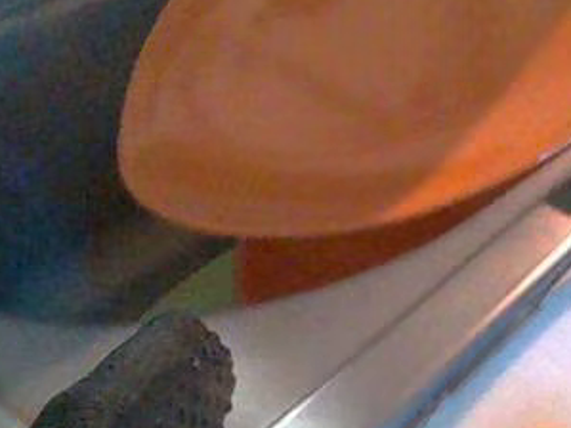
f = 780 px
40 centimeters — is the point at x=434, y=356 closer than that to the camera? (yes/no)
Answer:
yes
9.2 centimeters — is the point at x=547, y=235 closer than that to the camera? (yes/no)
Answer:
no
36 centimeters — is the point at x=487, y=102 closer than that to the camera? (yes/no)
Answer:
yes
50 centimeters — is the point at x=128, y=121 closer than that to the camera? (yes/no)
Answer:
yes
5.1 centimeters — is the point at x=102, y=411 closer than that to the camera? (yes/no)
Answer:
no
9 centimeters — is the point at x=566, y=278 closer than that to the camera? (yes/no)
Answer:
no
